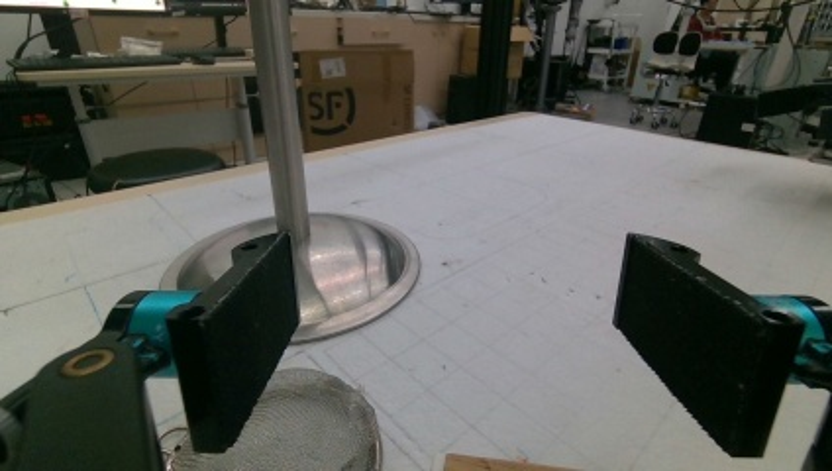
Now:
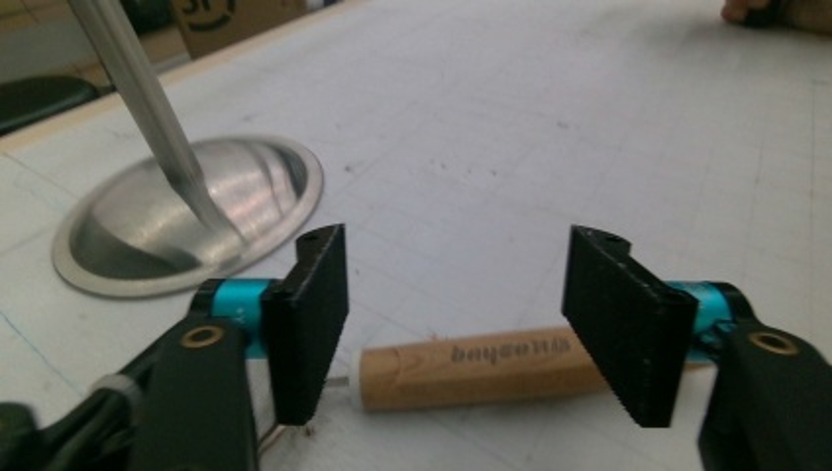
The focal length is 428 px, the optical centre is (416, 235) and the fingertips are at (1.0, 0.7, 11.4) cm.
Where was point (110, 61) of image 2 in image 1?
[270, 125]
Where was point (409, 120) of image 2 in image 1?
[510, 231]
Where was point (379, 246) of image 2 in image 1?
[470, 346]
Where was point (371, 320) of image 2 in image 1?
[454, 424]
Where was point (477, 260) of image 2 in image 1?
[578, 384]
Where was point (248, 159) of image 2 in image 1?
[346, 237]
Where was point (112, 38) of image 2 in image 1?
[277, 104]
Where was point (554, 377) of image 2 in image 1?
out of view
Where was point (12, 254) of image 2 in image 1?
[128, 276]
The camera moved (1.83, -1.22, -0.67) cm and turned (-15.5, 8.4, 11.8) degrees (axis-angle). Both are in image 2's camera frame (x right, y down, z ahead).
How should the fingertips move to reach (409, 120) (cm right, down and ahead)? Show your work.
Same point in image 1: (510, 231)
Lens distortion: small
Corrected for the turn = (510, 231) rotated by (15.5, -8.4, -11.8) degrees = (434, 100)
Parallax in x = 434 - 409 = 25 px
Pixels from centre = 434 - 416 = 18 px
Depth = (focal length × move right - pixels from centre × move ahead) / parallax = (428 × 1.83 - 18 × (-0.67)) / 25 = (783.24 - (-12.06)) / 25 = 795.3 / 25 = 31.8 cm
Right of the camera = (x - centre x) × depth / focal length = (409 - 416) × 31.8 / 428 = -0.5 cm
Down from the camera = (y - centre y) × depth / focal length = (120 - 235) × 31.8 / 428 = -8.5 cm
From the fingertips = (right, down, depth) - fingertips = (-0.5, -8.5, 31.8) - (1.0, 0.7, 11.4) = (-1.5, -9.2, 20.4) cm
Would the fingertips close on that exact spot? no
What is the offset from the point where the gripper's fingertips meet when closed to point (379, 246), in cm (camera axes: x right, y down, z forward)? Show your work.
Same point in image 1: (470, 346)
Lens distortion: small
Corrected for the turn = (470, 346) rotated by (15.5, -8.4, -11.8) degrees = (415, 222)
Parallax in x = 415 - 379 = 36 px
Pixels from centre = 415 - 416 = -1 px
Depth = (focal length × move right - pixels from centre × move ahead) / parallax = (428 × 1.83 - (-1) × (-0.67)) / 36 = (783.24 - 0.67) / 36 = 782.57 / 36 = 21.7 cm
Right of the camera = (x - centre x) × depth / focal length = (379 - 416) × 21.7 / 428 = -1.9 cm
Down from the camera = (y - centre y) × depth / focal length = (246 - 235) × 21.7 / 428 = 0.6 cm
From the fingertips = (right, down, depth) - fingertips = (-1.9, 0.6, 21.7) - (1.0, 0.7, 11.4) = (-2.9, -0.1, 10.3) cm
Would the fingertips close on that exact spot? no
